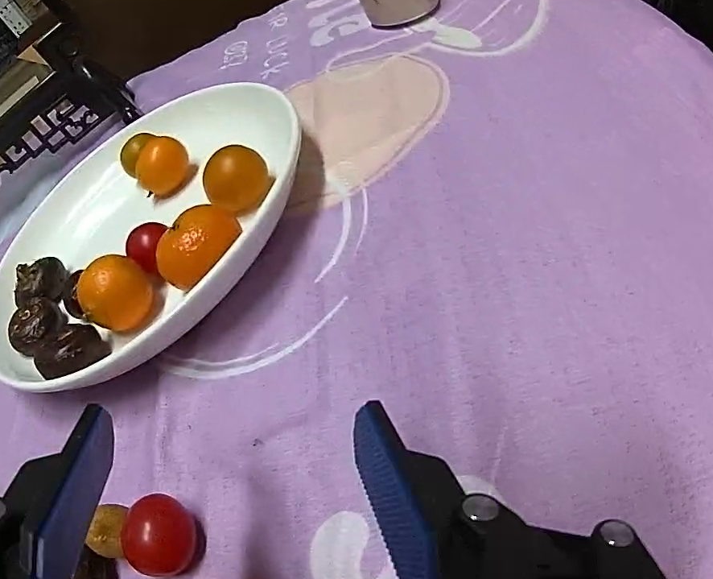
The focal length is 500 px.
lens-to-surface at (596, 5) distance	27.1 centimeters.
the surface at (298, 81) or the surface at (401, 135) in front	The surface at (401, 135).
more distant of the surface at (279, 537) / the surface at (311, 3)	The surface at (311, 3).
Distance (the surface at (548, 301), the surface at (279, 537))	12.9 centimeters.
